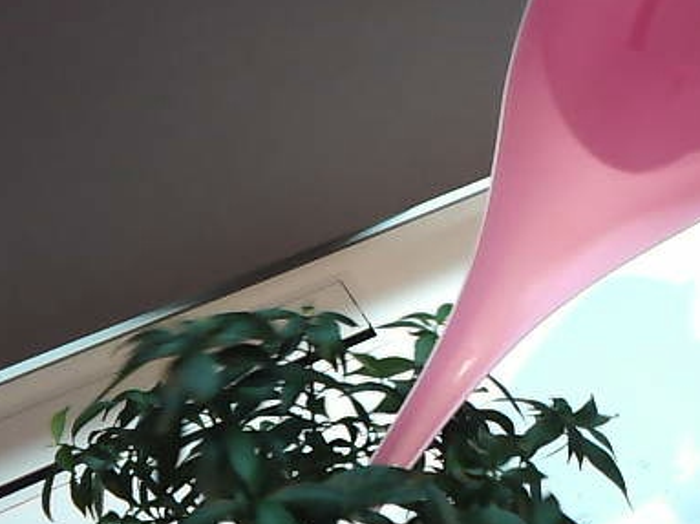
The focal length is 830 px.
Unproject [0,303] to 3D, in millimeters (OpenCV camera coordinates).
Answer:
(-298, 38, 757)

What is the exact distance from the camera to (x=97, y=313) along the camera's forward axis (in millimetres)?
797

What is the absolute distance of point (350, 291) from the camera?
81.0cm

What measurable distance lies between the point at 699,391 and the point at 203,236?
0.456 metres

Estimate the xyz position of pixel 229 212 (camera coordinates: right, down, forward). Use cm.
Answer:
(-10.9, -4.4, 78.4)

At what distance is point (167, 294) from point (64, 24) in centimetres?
26.3

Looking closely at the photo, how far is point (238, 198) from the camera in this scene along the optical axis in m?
0.778

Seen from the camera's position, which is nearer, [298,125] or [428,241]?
[298,125]

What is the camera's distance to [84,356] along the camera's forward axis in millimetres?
817

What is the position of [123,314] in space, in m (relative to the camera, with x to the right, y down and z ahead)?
(-0.210, 0.051, 0.807)

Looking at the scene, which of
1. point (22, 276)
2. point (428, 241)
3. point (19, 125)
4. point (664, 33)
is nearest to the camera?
point (664, 33)

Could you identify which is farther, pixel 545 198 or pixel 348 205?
pixel 348 205

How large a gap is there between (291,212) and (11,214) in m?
0.235

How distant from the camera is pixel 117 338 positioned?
0.824 m

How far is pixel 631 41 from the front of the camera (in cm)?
33.7

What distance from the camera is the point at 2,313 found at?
0.763 meters

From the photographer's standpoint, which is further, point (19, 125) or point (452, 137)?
point (452, 137)

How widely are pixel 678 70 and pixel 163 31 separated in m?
0.445

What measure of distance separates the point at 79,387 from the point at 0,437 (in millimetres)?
75

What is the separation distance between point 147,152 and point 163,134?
0.021m

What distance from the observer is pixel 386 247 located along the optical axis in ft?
2.805

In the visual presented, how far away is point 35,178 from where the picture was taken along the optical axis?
27.71 inches

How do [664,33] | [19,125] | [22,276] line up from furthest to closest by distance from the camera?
[22,276], [19,125], [664,33]
